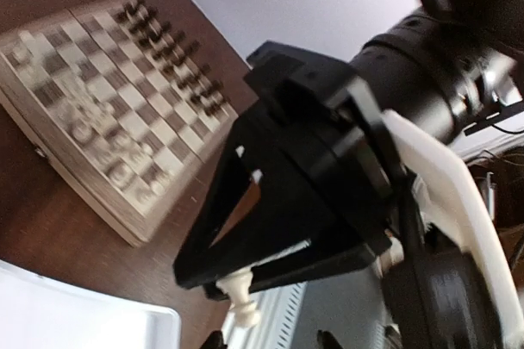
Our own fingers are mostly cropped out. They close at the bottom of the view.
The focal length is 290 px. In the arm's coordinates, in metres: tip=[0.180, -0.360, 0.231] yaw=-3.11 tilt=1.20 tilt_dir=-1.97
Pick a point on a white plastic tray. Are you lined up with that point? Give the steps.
White plastic tray: pixel (59, 337)
Spot straight below the gripper: (100, 339)
Offset right in the picture ≈ -0.040 m
Offset up in the picture ≈ -0.009 m
Picture right, in the arm's axes = (cos(yaw), sin(yaw)) = (cos(-3.11), sin(-3.11)) = (-1.000, -0.032)
Picture up, in the arm's axes = (-sin(yaw), cos(yaw)) = (0.032, -1.000)
Move = offset right × picture right + offset up × picture up = -0.040 × (-1.000, -0.032) + (-0.009) × (0.032, -1.000) = (0.040, 0.010) m
Goal = tip + move = (0.180, -0.360) + (0.040, 0.010) = (0.220, -0.350) m
Distance to move = √(0.040² + 0.010²) = 0.041 m
Lined up (within 0.02 m)? 0.041 ≥ 0.02, so no
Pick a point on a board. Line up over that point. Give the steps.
Board: pixel (102, 84)
Spot straight below the gripper: (100, 339)
Offset right in the picture ≈ -0.092 m
Offset up in the picture ≈ 0.259 m
Picture right, in the arm's axes = (cos(yaw), sin(yaw)) = (cos(-3.11), sin(-3.11)) = (-1.000, -0.032)
Picture up, in the arm's axes = (-sin(yaw), cos(yaw)) = (0.032, -1.000)
Move = offset right × picture right + offset up × picture up = -0.092 × (-1.000, -0.032) + 0.259 × (0.032, -1.000) = (0.100, -0.256) m
Goal = tip + move = (0.180, -0.360) + (0.100, -0.256) = (0.280, -0.616) m
Distance to move = √(0.100² + (-0.256)²) = 0.275 m
Lined up before moving (within 0.02 m)? 0.275 ≥ 0.02, so no
